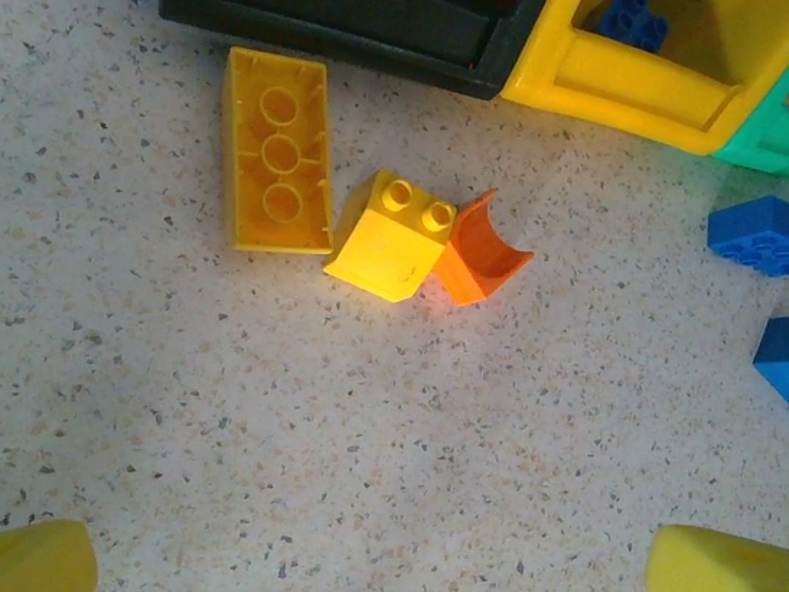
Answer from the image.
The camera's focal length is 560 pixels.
Suppose the blue lego @ (766, 234) gets nudged to the left in the picture; would it end up more centred? Answer: yes
Dragging a cursor across the photo from the left edge to the right edge, which would it pass first, the blue lego @ (766, 234) or the orange lego @ (478, 263)? Answer: the orange lego
